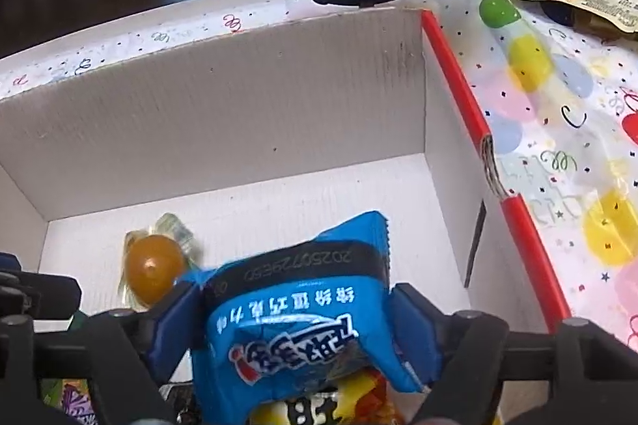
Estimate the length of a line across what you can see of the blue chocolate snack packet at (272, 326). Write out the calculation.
Real span ≈ 5.0 cm
Endpoints: (204, 340), (385, 303)
Apparent span = √((385 - 204)² + (340 - 303)²) = 185 px
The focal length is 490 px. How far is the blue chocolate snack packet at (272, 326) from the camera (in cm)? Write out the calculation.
Depth = focal length × real span / apparent span = 490 × 5.0 / 185 = 13.2 cm
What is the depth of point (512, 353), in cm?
8.1
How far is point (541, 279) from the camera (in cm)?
13.5
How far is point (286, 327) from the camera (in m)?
0.120
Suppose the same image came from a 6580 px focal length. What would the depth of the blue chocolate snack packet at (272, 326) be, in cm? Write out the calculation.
Depth = focal length × real span / apparent span = 6580 × 5.0 / 185 = 177.8 cm
